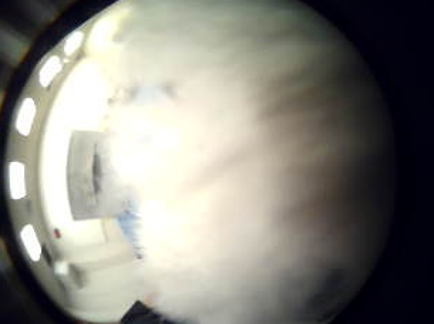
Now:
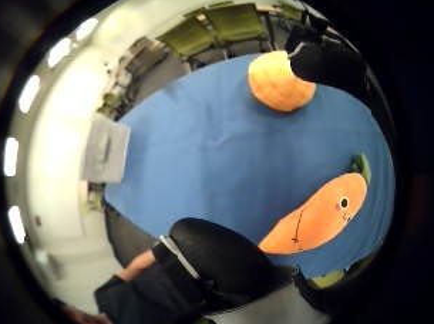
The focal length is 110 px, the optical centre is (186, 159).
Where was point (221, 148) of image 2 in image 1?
out of view
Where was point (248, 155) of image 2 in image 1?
out of view
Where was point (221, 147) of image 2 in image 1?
out of view
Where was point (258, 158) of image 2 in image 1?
out of view
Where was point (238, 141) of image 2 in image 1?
out of view
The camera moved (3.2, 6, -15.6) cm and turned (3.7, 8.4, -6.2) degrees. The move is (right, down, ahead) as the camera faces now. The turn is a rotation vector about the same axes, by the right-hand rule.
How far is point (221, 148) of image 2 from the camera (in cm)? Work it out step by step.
Match in image 1: out of view, so can't triangulate
Depth by eye: about 18.2 cm
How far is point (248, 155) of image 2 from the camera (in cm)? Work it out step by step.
Match in image 1: out of view, so can't triangulate
Depth by eye: about 15.3 cm
